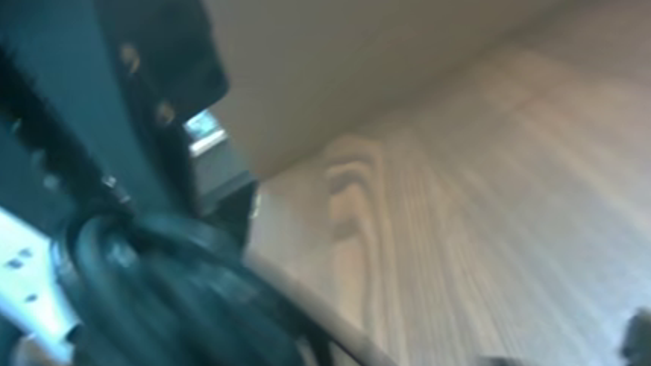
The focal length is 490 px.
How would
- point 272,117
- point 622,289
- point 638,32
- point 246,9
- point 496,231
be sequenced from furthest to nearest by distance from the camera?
1. point 272,117
2. point 246,9
3. point 638,32
4. point 496,231
5. point 622,289

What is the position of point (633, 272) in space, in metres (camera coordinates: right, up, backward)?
(0.223, -0.065, -0.331)

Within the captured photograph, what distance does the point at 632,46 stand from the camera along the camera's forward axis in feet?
1.878

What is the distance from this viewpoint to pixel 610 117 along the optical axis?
488 millimetres

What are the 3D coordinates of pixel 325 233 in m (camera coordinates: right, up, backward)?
(0.002, -0.065, -0.640)

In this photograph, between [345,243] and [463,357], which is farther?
[345,243]

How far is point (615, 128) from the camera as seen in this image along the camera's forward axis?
0.470 meters

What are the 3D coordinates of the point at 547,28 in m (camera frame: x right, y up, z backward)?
(0.354, 0.247, -0.758)

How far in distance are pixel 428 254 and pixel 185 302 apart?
1.364 feet

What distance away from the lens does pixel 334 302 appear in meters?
0.512

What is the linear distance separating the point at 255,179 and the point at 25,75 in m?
0.843

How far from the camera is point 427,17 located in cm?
80.7

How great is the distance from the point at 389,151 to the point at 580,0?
0.410m

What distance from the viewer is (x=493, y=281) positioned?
40.4cm

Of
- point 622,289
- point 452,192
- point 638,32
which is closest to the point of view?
point 622,289

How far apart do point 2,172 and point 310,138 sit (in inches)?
31.47

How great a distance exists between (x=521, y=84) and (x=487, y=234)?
11.76 inches

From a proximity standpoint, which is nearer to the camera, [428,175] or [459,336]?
[459,336]

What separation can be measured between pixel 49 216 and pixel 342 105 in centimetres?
78.5

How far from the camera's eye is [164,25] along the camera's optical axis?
0.149 metres

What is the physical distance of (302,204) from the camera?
0.750 meters

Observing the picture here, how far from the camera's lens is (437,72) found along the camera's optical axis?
847 mm

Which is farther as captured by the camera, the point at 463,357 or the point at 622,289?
the point at 463,357
